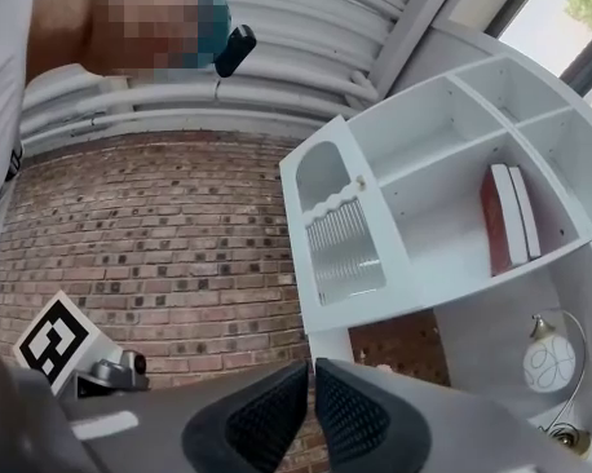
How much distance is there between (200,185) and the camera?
0.955 m

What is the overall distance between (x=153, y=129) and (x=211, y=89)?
519 mm

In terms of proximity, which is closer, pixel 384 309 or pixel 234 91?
pixel 384 309

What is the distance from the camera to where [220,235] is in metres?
0.837

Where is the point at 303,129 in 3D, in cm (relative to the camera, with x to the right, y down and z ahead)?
(4.6, -79.9, 138.6)

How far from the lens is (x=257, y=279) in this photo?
2.538 ft

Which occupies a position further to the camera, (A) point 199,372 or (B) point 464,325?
(B) point 464,325

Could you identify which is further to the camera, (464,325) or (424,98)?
(464,325)

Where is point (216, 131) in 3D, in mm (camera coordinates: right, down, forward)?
(-542, -724, 1229)

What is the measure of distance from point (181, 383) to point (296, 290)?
559mm

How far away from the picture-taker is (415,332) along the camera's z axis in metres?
0.814

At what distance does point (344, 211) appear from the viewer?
524 mm

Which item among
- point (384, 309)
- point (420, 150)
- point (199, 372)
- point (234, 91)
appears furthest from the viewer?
point (234, 91)

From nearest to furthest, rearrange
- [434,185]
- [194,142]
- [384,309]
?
[384,309], [434,185], [194,142]

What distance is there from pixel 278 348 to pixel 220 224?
58.6 cm

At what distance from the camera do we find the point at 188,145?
43.19 inches

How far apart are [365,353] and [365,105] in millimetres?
1548

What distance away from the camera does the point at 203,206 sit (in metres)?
0.895

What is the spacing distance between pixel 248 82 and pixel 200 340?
139.9 centimetres

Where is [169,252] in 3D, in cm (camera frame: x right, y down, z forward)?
(-52.5, 5.7, 74.1)

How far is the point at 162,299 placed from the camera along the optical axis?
0.640 m

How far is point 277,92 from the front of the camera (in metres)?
1.069

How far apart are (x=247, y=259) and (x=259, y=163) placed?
24.58 inches
